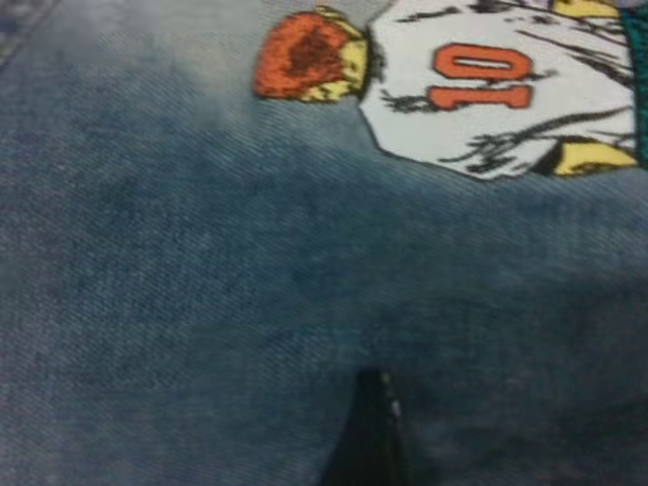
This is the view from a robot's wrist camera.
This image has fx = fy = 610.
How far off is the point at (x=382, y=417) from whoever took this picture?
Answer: Approximately 0.104m.
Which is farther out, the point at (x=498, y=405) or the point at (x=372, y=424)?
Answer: The point at (x=498, y=405) is the more distant one.
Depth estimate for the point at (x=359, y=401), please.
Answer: 0.111m.
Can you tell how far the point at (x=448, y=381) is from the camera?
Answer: That's 0.125m.
